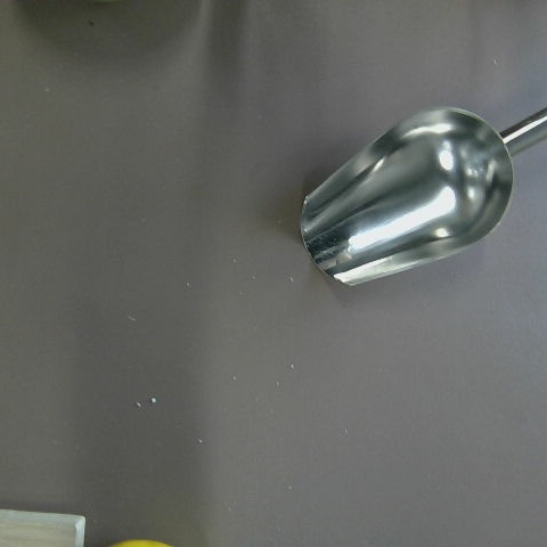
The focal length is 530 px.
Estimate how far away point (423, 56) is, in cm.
39.7
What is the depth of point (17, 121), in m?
0.377
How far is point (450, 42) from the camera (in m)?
0.398
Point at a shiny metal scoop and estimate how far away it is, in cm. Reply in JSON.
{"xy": [425, 190], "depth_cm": 36.5}
